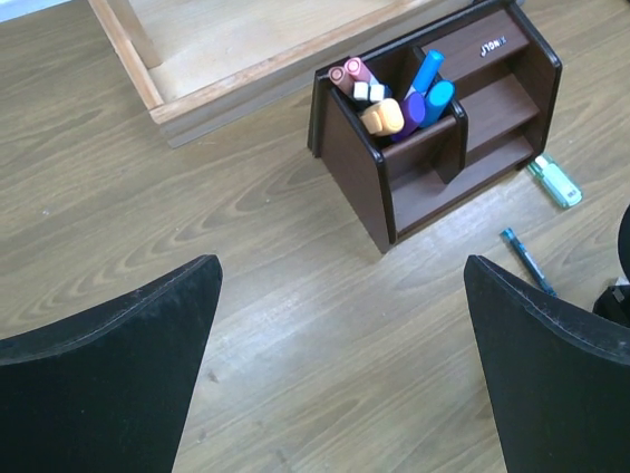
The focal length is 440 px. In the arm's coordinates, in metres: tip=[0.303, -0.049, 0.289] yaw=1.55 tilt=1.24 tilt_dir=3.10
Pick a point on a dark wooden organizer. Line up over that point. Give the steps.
Dark wooden organizer: pixel (492, 129)
Spot straight below the gripper: (328, 336)
Gap right in the picture: about 0.138 m
Gap up in the picture: about 0.170 m
Picture right, in the arm's axes = (cos(yaw), sin(yaw)) = (cos(1.55), sin(1.55)) = (0.021, 1.000)
Picture up, in the arm's axes = (-sin(yaw), cos(yaw)) = (-1.000, 0.021)
Move = gap right * picture right + gap up * picture up = 0.138 * (0.021, 1.000) + 0.170 * (-1.000, 0.021) = (-0.167, 0.142) m
Target = tip + move = (0.303, -0.049) + (-0.167, 0.142) = (0.136, 0.093) m
Length of the move = sqrt((-0.167)^2 + 0.142^2) = 0.219 m
Lined up to begin with (within 0.02 m)? 0.219 >= 0.02, so no
